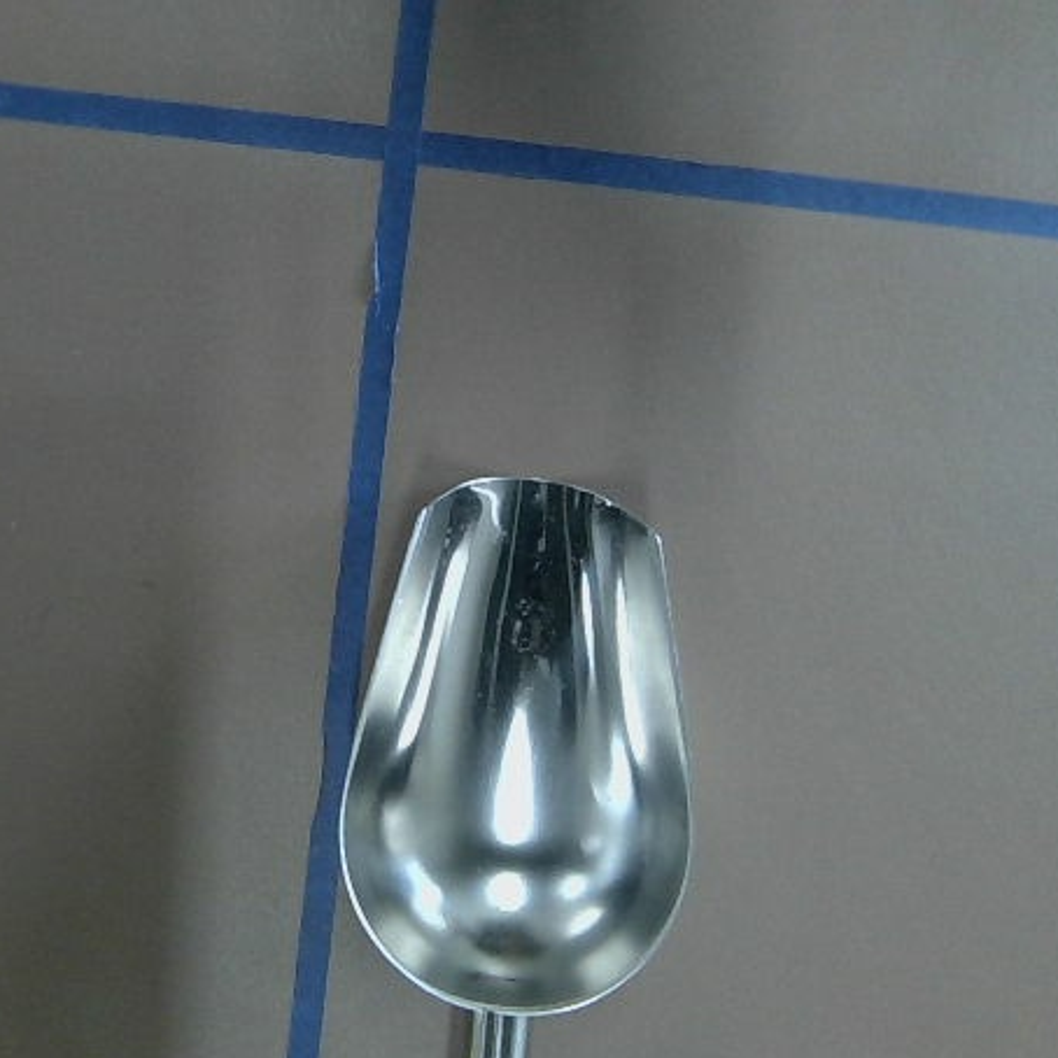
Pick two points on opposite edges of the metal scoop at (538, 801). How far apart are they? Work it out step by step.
Real span ≈ 10.2 cm
Opposite edges: (344, 785), (690, 814)
Span in the image = √((690 − 344)² + (814 − 785)²) = 347 px
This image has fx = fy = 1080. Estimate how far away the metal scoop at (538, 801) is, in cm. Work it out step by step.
Distance = focal length × real span ÷ span in the image = 1080 × 10.2 ÷ 347 = 31.7 cm
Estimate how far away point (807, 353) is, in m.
0.33
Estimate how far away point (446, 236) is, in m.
0.32
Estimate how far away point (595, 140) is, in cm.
32.2
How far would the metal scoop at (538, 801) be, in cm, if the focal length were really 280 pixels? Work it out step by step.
Distance = focal length × real span ÷ span in the image = 280 × 10.2 ÷ 347 = 8.2 cm
